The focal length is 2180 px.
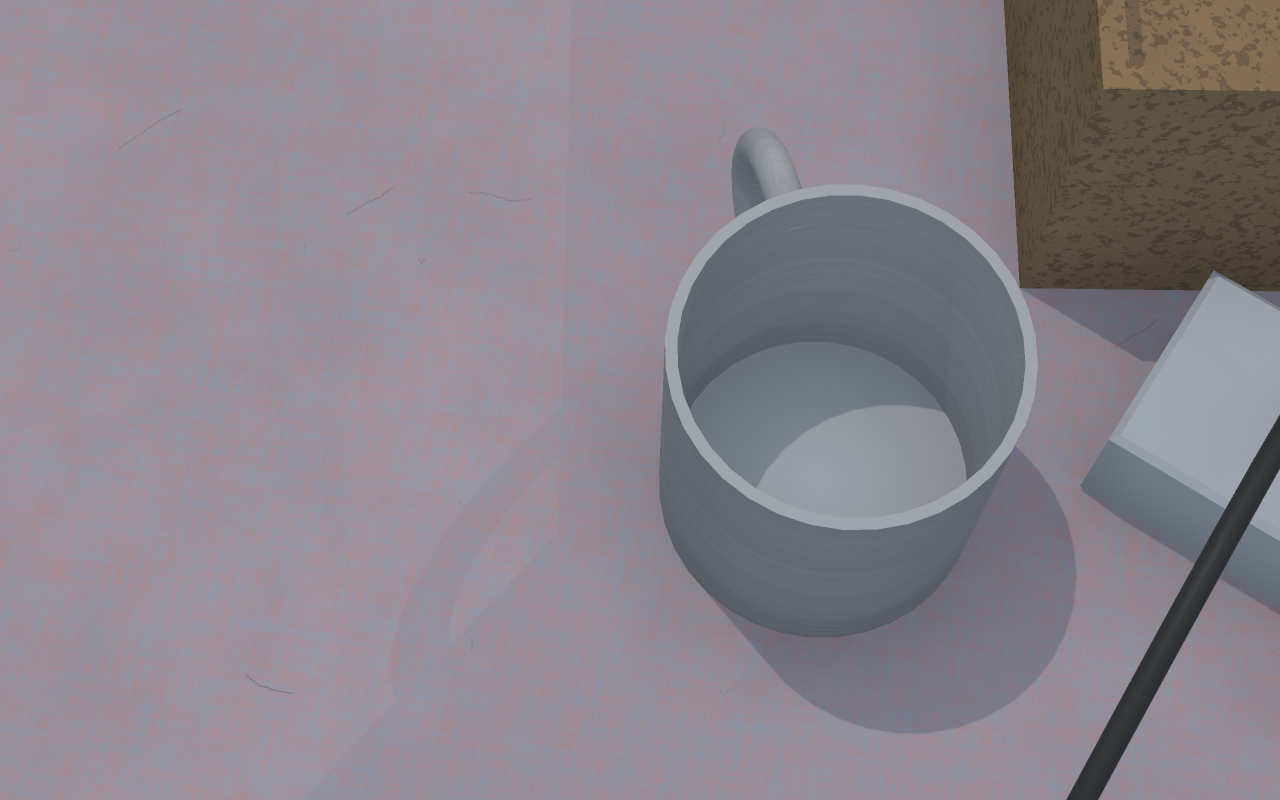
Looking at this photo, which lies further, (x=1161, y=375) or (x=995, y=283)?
(x=1161, y=375)

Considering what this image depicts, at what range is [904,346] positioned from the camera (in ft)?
2.008

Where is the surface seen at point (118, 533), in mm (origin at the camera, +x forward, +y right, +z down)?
(611, -146, 38)

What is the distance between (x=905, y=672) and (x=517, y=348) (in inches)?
5.70

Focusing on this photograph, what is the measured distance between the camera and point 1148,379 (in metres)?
0.585

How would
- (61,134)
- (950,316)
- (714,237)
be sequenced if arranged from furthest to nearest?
(61,134), (950,316), (714,237)

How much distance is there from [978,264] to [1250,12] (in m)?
0.188

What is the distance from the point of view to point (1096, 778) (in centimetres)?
36.3

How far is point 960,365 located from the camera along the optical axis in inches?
23.19

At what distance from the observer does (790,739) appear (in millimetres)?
592

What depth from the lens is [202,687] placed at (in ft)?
1.954

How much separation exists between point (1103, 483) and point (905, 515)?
0.381 ft

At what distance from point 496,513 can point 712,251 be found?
0.121 m

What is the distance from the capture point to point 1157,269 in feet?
2.054

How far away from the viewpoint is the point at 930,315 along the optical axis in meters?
0.584

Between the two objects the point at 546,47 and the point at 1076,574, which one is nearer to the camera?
the point at 1076,574

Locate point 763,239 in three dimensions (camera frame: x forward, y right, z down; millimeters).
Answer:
(552, 31, -41)
